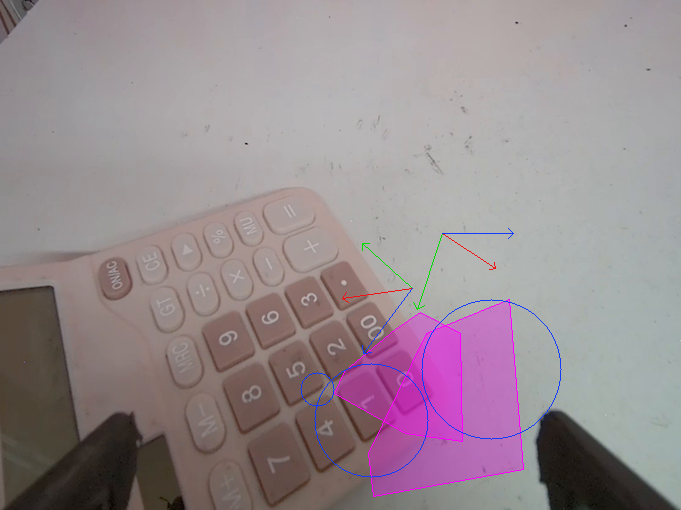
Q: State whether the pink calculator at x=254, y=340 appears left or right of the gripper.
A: Left
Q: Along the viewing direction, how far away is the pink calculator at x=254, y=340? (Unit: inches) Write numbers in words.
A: Six inches
